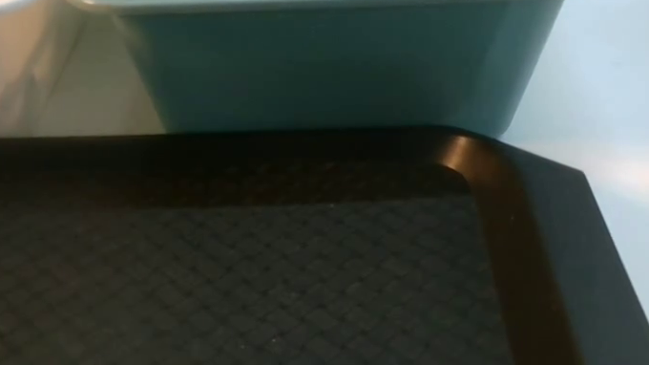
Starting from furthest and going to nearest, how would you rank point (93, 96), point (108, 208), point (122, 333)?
point (93, 96)
point (108, 208)
point (122, 333)

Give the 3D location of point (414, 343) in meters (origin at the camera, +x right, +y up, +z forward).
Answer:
(0.034, -0.061, 0.322)

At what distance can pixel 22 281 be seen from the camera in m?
0.359

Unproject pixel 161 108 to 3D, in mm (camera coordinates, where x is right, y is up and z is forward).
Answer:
(-78, 35, 418)

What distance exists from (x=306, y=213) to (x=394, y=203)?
4.0cm

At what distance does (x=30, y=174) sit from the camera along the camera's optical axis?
1.365 ft

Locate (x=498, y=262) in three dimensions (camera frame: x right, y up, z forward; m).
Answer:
(0.072, -0.033, 0.354)

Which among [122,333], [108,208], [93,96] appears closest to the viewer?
[122,333]

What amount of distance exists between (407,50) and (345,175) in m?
0.065

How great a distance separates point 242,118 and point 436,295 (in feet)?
0.451

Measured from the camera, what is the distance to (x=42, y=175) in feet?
1.363

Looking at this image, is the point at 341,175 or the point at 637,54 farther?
the point at 637,54

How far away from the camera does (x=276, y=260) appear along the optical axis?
0.363 m

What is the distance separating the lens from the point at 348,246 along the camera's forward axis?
0.370 m

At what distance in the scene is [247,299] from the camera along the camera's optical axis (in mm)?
345

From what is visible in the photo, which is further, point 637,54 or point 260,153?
point 637,54

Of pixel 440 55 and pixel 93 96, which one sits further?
pixel 93 96

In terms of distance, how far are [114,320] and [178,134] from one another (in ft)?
0.382

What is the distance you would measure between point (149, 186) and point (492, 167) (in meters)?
0.159

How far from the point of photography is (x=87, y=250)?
37.4 centimetres

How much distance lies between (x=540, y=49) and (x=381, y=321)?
151 millimetres

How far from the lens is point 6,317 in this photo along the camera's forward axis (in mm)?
342

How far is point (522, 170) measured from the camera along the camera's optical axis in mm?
366
